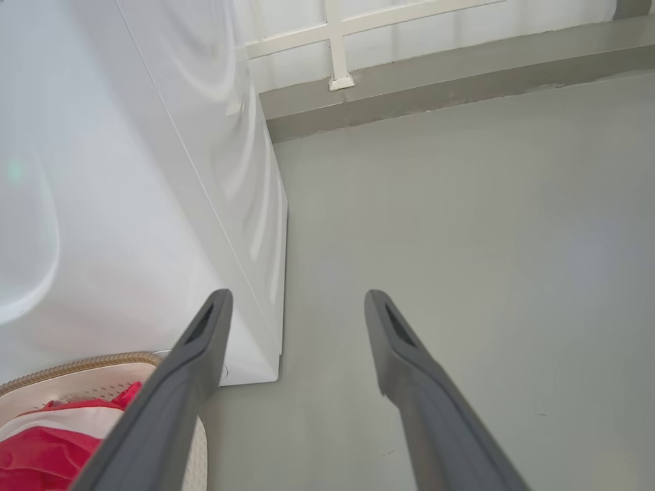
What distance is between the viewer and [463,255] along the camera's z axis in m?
0.571

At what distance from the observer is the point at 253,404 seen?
431 millimetres

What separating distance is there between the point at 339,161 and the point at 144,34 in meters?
0.680

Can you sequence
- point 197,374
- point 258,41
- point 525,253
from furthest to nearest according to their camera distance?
point 258,41 → point 525,253 → point 197,374

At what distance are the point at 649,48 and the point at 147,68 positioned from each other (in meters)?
1.178

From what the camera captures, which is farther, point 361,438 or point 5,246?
point 361,438

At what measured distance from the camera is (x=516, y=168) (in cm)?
71.6

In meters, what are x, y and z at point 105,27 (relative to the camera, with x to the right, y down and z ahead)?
(-0.121, -0.120, 0.177)

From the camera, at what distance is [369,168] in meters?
0.822

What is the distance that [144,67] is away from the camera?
0.212 meters

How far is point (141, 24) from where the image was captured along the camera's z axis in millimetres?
212

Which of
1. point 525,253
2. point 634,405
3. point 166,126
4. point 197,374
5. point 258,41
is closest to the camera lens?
point 197,374

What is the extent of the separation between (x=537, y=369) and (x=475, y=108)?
2.407 ft

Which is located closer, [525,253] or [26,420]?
[26,420]

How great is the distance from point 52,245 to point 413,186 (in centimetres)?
64.2

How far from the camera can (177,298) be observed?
0.300 m

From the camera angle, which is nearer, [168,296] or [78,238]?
[78,238]

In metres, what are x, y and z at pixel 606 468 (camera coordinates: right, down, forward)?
(0.272, 0.217, 0.327)

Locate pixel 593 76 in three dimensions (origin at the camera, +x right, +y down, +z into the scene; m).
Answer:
(0.663, -0.423, 0.921)

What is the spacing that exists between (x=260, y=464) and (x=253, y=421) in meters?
0.055

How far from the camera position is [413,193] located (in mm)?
719

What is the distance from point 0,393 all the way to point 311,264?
1.557 ft

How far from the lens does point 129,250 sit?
0.843ft
